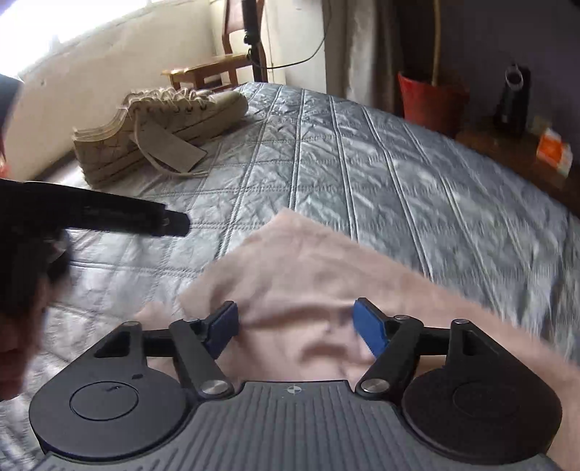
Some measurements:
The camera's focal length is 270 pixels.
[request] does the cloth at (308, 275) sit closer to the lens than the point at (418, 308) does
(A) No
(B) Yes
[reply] A
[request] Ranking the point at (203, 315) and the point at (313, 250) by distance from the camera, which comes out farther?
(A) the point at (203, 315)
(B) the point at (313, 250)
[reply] B
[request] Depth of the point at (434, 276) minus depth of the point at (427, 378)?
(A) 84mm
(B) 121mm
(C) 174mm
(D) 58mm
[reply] B
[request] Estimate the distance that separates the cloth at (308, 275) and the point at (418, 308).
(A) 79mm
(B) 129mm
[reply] A
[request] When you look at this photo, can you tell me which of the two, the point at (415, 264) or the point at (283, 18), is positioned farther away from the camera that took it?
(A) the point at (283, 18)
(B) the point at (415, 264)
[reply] A
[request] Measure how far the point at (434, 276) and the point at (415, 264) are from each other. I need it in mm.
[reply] 17mm
